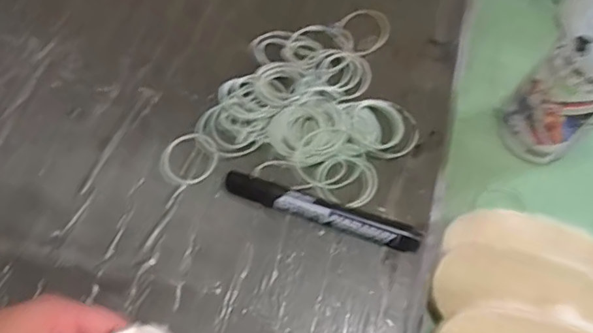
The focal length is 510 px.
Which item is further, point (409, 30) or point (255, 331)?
point (409, 30)

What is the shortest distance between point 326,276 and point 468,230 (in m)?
0.12

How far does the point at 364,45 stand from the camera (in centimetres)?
42.9

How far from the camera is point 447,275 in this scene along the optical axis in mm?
363

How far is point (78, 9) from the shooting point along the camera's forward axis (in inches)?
18.05

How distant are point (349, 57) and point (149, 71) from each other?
16.7cm

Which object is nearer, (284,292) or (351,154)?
(284,292)

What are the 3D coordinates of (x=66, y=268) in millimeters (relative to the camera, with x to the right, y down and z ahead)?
(-159, 71, 354)

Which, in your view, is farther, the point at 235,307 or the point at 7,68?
the point at 7,68

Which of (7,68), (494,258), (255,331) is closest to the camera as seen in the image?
(255,331)

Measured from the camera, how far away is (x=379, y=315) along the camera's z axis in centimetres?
33.4

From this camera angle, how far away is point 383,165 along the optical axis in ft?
1.25

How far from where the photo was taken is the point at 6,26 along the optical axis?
44.6 centimetres

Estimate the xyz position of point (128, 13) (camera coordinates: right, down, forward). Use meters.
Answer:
(-0.151, -0.138, 0.458)

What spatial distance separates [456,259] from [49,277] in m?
0.29

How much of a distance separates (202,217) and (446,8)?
274 millimetres

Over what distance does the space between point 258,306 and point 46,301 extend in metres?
0.13

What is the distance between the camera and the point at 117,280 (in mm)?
352

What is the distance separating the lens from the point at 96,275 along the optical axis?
1.157 feet

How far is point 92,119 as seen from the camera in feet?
1.33

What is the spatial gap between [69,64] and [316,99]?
0.698ft

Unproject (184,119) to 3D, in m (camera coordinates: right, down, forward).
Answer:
(-0.089, -0.038, 0.404)

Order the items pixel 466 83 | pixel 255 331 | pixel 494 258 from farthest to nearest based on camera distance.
pixel 466 83 > pixel 494 258 > pixel 255 331
